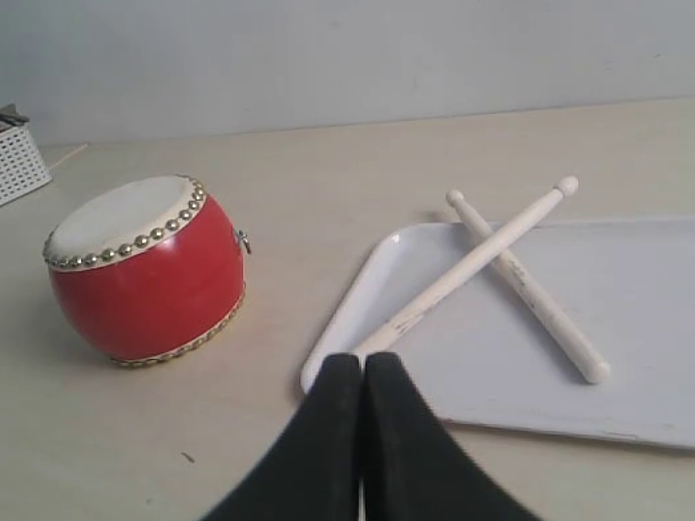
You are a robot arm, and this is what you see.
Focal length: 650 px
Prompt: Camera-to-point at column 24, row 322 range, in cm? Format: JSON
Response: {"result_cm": 61.4}

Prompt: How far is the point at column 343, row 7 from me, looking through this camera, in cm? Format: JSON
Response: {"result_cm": 69.1}

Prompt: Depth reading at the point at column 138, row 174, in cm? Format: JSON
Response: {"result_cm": 86.1}

